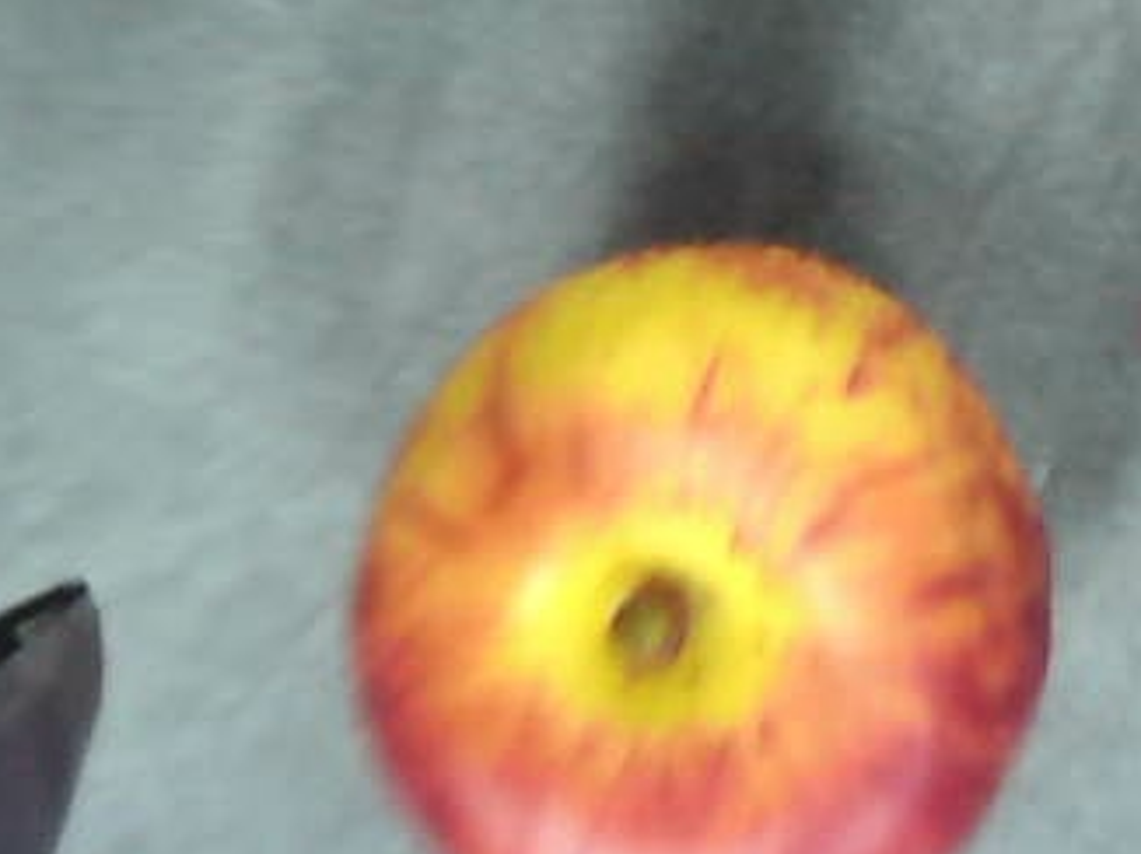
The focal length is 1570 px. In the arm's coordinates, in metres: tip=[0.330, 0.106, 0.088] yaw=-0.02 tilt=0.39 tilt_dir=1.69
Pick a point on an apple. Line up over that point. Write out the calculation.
Apple: at (705, 610)
Spot straight below the gripper: (684, 603)
Error right in the picture ≈ 0.001 m
Error up in the picture ≈ -0.001 m
Picture right, in the arm's axes = (cos(yaw), sin(yaw)) = (cos(-0.02), sin(-0.02)) = (1.000, -0.020)
Picture up, in the arm's axes = (-sin(yaw), cos(yaw)) = (0.020, 1.000)
Move = error right * picture right + error up * picture up = 0.001 * (1.000, -0.020) + (-0.001) * (0.020, 1.000) = (0.001, -0.001) m
Target = tip + move = (0.330, 0.106) + (0.001, -0.001) = (0.331, 0.105) m
Length of the move = sqrt(0.001^2 + (-0.001)^2) = 0.001 m
Already lined up (within 0.02 m)? 0.001 < 0.02, so yes
